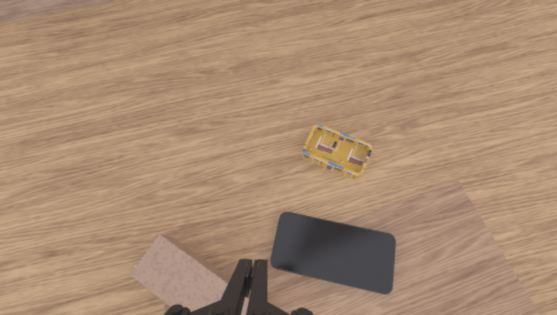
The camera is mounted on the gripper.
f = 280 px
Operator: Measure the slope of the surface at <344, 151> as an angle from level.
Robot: 0°
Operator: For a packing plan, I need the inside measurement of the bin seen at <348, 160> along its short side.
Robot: 46 mm
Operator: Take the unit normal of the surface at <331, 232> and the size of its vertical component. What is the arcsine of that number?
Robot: 90°
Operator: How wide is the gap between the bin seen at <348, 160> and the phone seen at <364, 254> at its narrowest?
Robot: 67 mm
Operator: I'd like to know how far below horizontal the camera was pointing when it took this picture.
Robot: 69°
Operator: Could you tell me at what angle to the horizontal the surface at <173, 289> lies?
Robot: 0°
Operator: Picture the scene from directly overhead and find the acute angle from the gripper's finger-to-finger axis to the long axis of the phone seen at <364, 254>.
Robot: 11°
